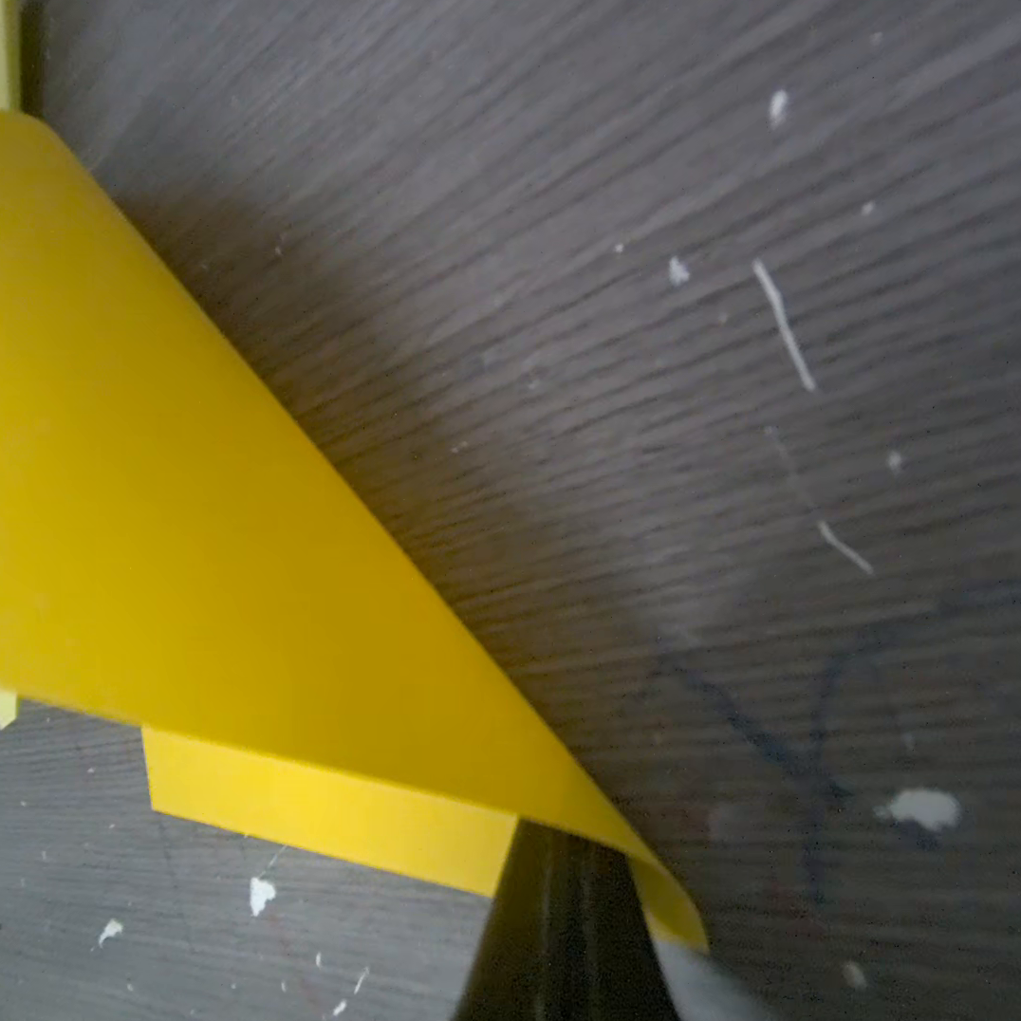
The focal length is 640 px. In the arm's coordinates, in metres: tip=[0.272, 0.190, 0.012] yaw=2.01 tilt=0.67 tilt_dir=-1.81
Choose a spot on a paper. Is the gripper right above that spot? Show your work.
Paper: pixel (48, 436)
Spot straight below the gripper: (596, 819)
Error right in the image: about -0.059 m
Error up in the image: about 0.055 m
Image right, in the arm's axes = (cos(yaw), sin(yaw)) = (cos(2.01), sin(2.01)) = (-0.425, 0.905)
Image up, in the arm's axes = (-sin(yaw), cos(yaw)) = (-0.905, -0.425)
Move = error right * image right + error up * image up = -0.059 * (-0.425, 0.905) + 0.055 * (-0.905, -0.425) = (-0.025, -0.077) m
Target = tip + move = (0.272, 0.190) + (-0.025, -0.077) = (0.247, 0.113) m
Length of the move = sqrt((-0.025)^2 + (-0.077)^2) = 0.081 m
Lined up (within 0.02 m)? 0.081 >= 0.02, so no
